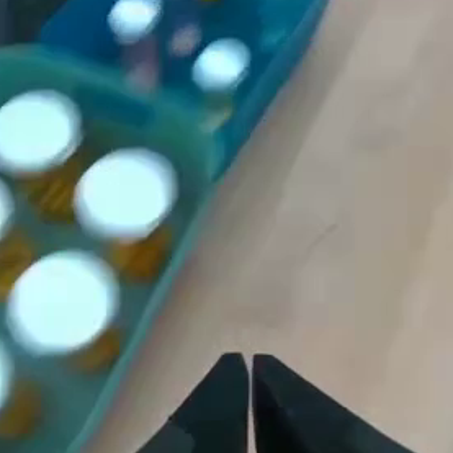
Looking at this photo directly, which side of the picture is the white cap at <126, 185> on, right or left?
left
Working rightmost-first in the camera view, which should be grasped before the other, the white cap at <126, 185> or the bottle at <31, 133>?
the white cap
